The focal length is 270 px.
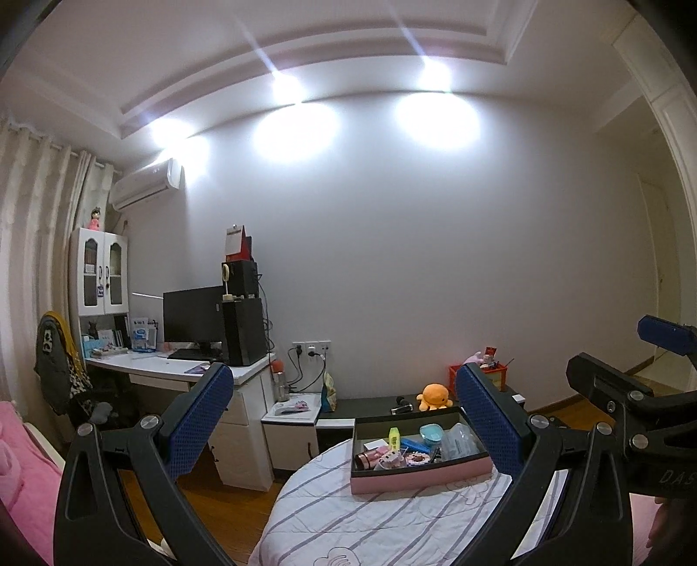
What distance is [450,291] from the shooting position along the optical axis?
1.566 meters

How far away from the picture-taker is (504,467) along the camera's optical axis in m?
0.063

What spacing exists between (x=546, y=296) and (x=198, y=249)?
8.273ft

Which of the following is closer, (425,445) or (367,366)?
(425,445)

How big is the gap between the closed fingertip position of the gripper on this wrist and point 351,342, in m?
1.518

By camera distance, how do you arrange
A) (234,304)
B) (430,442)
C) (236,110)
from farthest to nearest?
(236,110)
(234,304)
(430,442)

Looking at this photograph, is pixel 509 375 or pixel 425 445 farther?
pixel 509 375

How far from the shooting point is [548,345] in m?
1.475

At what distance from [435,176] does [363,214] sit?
0.554 metres

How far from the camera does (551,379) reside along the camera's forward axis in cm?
145.7

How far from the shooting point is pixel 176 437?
0.064 meters

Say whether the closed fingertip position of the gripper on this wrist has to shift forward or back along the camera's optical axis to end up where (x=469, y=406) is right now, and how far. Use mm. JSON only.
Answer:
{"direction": "back", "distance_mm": 36}

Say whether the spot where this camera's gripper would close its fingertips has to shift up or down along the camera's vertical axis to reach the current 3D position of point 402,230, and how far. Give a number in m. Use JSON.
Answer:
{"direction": "up", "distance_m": 0.379}

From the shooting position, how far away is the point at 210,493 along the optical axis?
1.031 m

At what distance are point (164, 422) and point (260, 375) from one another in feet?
4.725

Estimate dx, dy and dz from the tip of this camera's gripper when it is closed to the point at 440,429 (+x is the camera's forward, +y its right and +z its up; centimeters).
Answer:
(40.2, 23.1, -30.0)

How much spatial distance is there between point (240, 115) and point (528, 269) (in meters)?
2.470

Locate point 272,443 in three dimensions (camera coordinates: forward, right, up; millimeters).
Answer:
(1258, -379, -860)

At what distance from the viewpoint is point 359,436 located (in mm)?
601

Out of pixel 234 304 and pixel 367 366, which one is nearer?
pixel 234 304

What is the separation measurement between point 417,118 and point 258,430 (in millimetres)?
2234

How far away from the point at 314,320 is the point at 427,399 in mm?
816

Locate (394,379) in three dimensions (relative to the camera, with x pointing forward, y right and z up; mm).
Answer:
(1581, 323, -577)

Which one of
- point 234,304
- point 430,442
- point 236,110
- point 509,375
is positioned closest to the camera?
point 430,442

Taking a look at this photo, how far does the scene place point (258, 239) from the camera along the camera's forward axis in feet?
5.567

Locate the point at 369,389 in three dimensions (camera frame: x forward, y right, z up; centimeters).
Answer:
(159.4, 17.0, -64.1)

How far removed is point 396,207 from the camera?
1612mm
